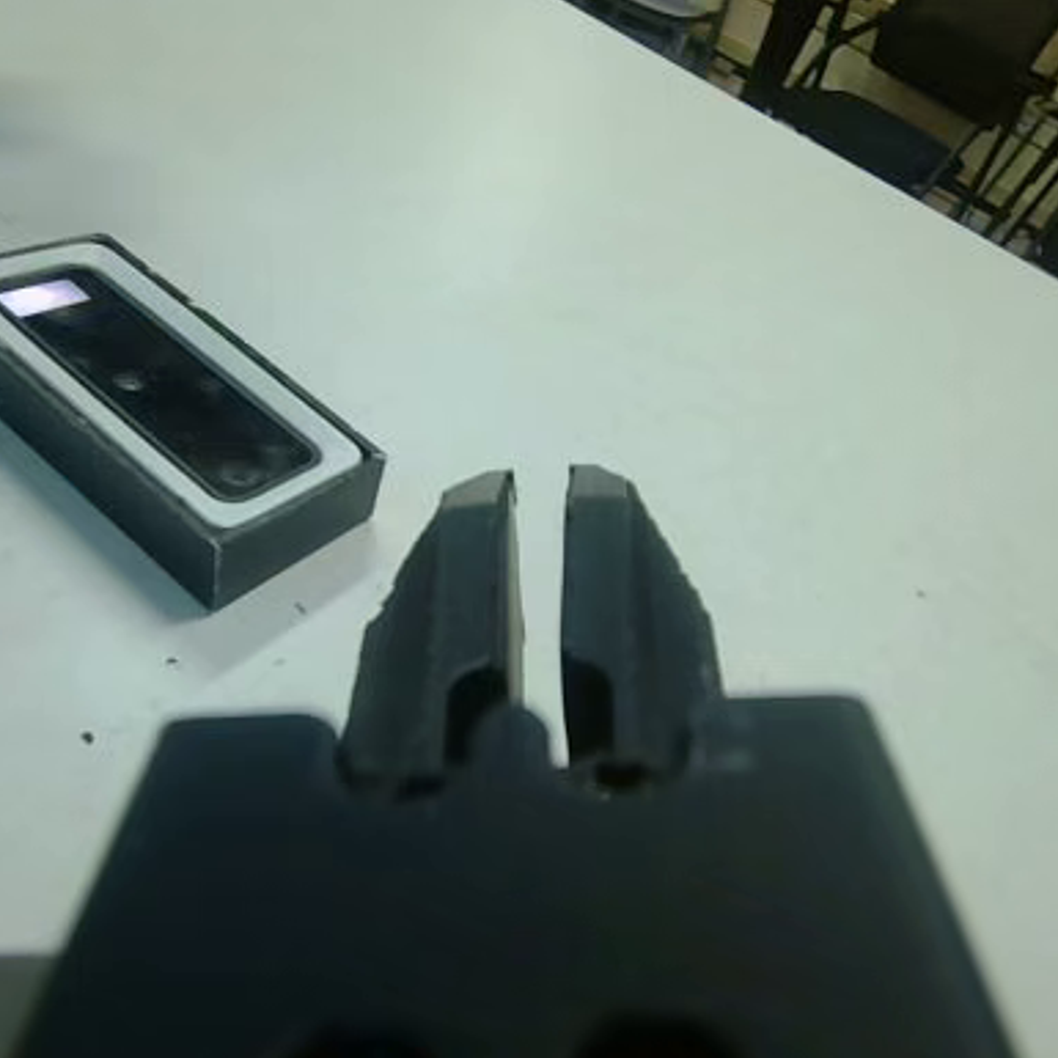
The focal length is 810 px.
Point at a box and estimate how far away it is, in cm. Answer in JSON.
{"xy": [281, 539], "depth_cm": 17.8}
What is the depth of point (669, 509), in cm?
24.5
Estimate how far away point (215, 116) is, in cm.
33.6
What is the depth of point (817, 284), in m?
0.41
